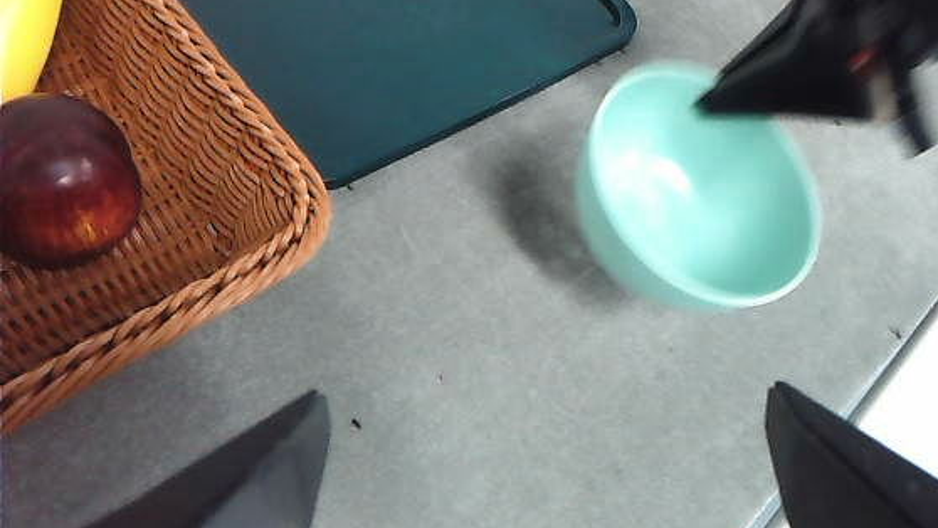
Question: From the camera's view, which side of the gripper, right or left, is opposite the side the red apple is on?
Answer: Right

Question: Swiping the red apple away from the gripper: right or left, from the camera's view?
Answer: Left

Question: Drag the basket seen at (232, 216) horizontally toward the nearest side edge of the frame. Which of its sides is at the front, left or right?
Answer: Left

